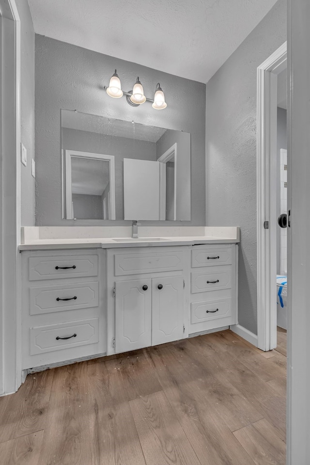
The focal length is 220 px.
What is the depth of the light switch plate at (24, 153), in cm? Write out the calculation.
Edge pixels: (23, 145), (23, 165)
Actual span ≈ 12.8 cm
Span in pixels = 165 − 145 = 20 px
Depth = focal length × actual span ÷ span in pixels = 220 × 12.8 ÷ 20 = 140.8 cm
